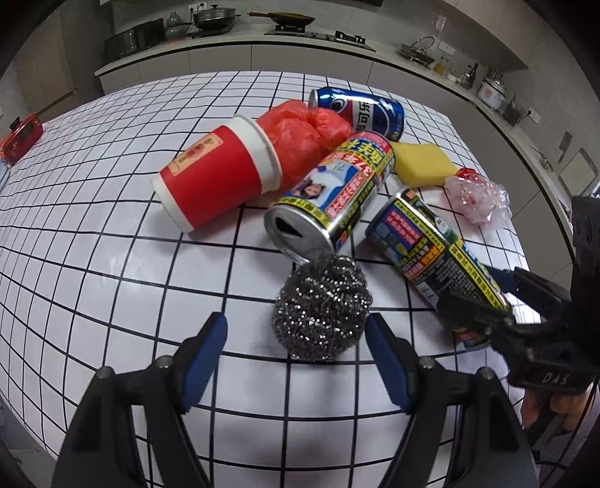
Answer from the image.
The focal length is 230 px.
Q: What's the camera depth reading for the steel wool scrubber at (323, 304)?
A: 115 mm
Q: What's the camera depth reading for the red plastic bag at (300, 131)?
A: 165 mm
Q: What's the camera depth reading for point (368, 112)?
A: 203 mm
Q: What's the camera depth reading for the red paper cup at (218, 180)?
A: 143 mm
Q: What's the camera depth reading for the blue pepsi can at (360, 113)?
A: 204 mm
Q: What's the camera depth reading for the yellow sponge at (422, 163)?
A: 211 mm
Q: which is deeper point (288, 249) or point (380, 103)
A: point (380, 103)
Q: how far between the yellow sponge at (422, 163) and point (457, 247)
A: 133 mm
